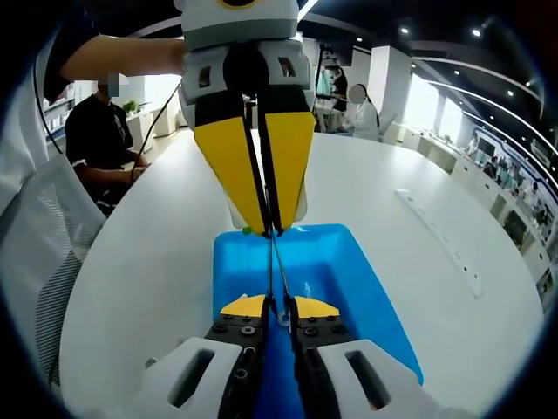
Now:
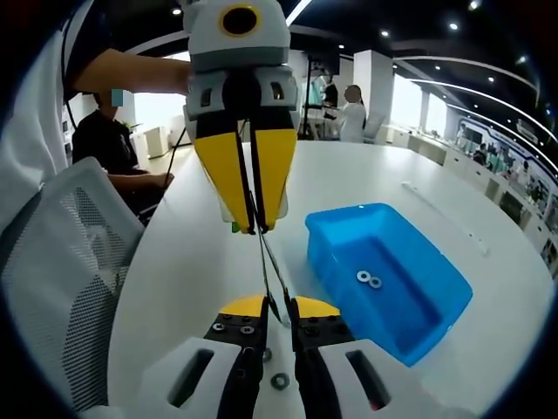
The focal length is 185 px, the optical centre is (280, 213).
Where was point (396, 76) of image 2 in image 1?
[413, 75]
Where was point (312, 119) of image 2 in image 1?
[320, 109]
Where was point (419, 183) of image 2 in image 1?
[421, 193]
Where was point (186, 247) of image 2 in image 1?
[128, 245]
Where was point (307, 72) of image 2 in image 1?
[318, 61]
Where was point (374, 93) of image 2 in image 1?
[389, 90]
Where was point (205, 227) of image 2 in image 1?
[150, 226]
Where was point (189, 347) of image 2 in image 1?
on the gripper
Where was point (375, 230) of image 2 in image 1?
[326, 256]
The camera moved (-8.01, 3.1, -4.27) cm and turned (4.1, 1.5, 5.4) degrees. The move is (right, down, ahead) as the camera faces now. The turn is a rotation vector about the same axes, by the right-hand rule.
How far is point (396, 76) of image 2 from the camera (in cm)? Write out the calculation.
In image 1: (413, 75)
Lens distortion: too large to triangulate
Depth by eye: about 276.7 cm
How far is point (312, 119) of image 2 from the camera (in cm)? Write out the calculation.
In image 1: (320, 109)
Lens distortion: too large to triangulate
Depth by eye: about 200.8 cm
